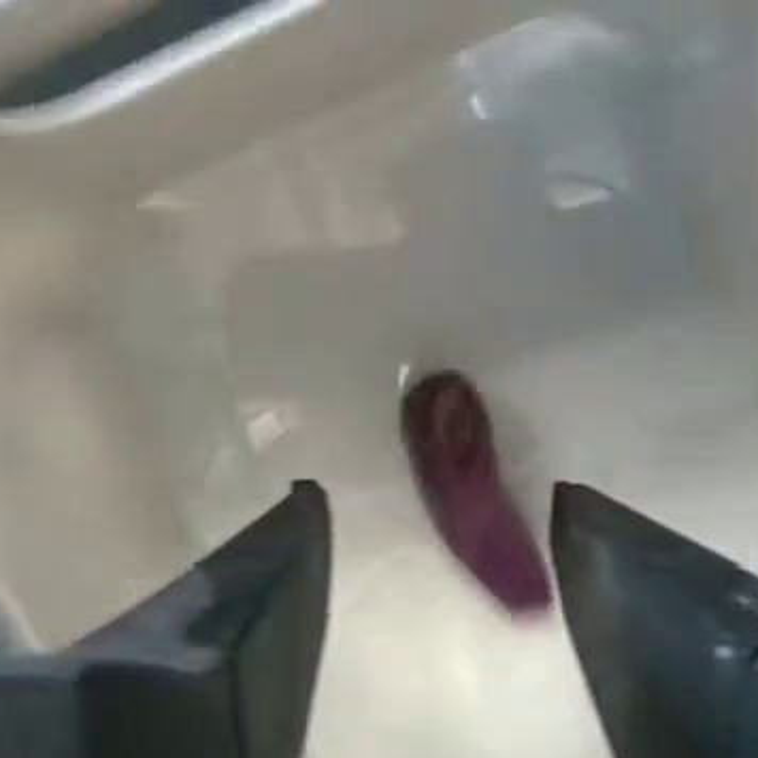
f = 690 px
The approach depth from the fingertips to the dark purple eggplant at (465,507) is about 47 millimetres.
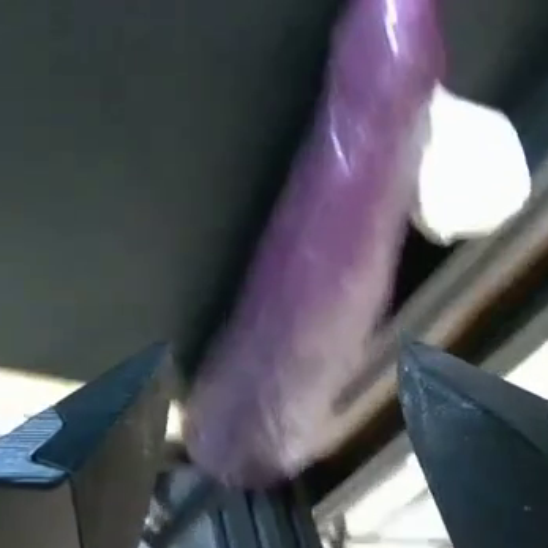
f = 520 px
The approach depth from the fingertips to the eggplant at (297,364) is about 45 millimetres.
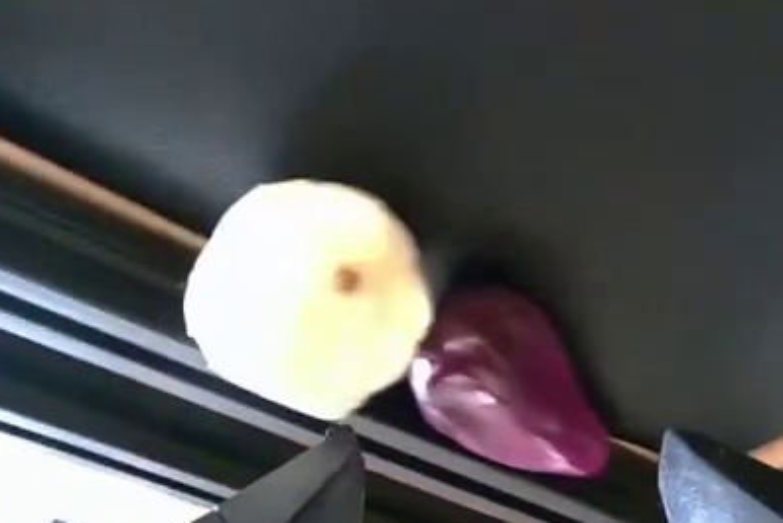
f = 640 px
The approach depth from the fingertips to the eggplant at (509,385) is about 19 millimetres.
